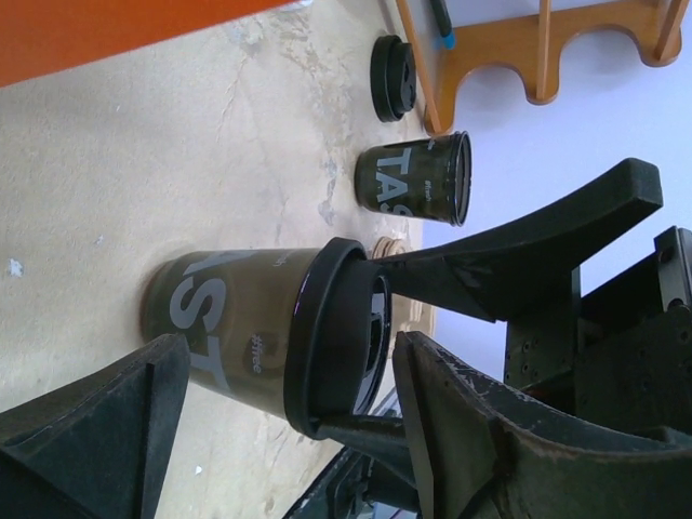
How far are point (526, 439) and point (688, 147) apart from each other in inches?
28.30

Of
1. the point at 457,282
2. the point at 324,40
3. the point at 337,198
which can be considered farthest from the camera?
the point at 337,198

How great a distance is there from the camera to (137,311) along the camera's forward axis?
218mm

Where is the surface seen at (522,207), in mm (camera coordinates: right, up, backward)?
(265, 79, -717)

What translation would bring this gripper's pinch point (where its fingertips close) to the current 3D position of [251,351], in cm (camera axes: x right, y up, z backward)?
(-2.1, -1.0, -3.5)

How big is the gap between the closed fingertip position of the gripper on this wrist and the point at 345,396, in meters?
0.045

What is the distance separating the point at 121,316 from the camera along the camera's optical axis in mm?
209

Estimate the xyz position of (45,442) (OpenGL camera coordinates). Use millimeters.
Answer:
(-47, -29, -69)

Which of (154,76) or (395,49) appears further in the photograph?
(395,49)

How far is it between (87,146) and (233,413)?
0.617 feet

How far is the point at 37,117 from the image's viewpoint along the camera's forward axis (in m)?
0.166

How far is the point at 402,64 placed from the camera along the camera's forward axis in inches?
19.04

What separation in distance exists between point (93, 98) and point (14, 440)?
0.166 m

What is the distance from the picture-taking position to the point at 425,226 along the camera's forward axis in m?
0.758

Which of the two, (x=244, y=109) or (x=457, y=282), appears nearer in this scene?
(x=457, y=282)

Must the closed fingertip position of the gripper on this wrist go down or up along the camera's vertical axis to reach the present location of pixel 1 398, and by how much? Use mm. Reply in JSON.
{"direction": "down", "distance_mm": 25}

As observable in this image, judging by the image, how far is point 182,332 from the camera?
0.659 feet

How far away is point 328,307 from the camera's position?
0.177 meters

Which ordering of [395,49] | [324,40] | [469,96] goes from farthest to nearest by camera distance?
[469,96], [395,49], [324,40]

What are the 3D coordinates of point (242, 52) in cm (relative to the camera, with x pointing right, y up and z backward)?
(-6.3, 12.6, -28.0)

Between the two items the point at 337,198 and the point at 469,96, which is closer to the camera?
the point at 337,198

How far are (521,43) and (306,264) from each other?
2.045ft

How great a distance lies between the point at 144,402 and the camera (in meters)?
0.108

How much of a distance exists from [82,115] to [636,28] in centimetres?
69.0

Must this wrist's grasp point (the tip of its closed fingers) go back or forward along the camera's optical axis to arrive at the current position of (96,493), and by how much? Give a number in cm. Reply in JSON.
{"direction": "back", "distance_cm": 6.2}

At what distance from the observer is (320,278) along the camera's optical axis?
17.6 cm

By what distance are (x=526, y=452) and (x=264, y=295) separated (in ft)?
0.428
